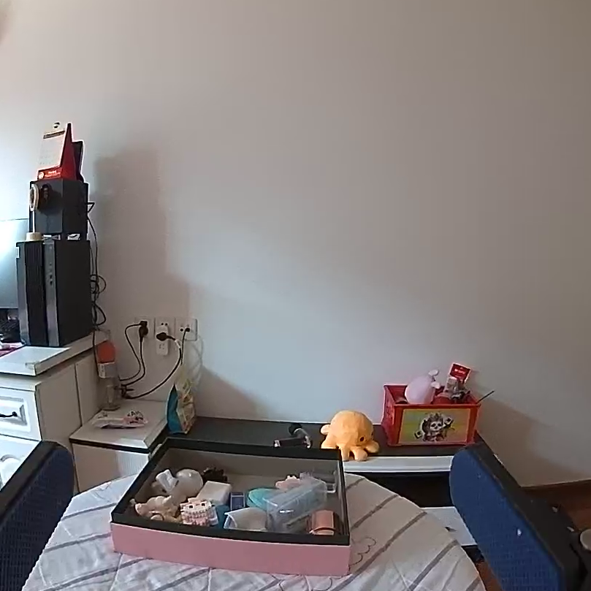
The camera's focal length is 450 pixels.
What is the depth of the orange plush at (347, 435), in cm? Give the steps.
True span ~ 15.6 cm
Edges: (325, 435), (372, 435)
Apparent span = 372 - 325 = 47 px
Distance from the camera = focal length * true span / apparent span = 450 * 15.6 / 47 = 149.4 cm
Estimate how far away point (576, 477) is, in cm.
163.7
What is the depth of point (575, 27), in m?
1.36
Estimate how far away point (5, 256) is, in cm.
159.1
